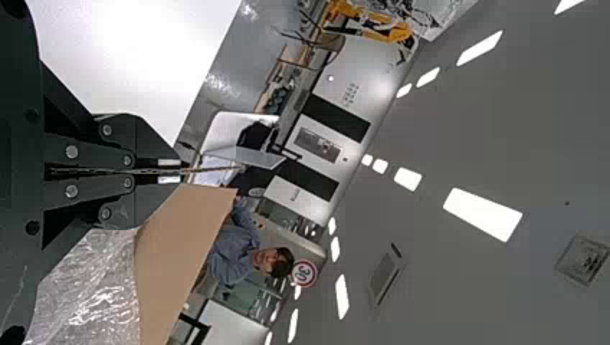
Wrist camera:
The depth of pixel [374, 82] is 935 centimeters.
Pixel [340, 92] sits 947 centimeters from the camera.
Between pixel [205, 302] and pixel [187, 51], the lens is nearest to pixel [187, 51].
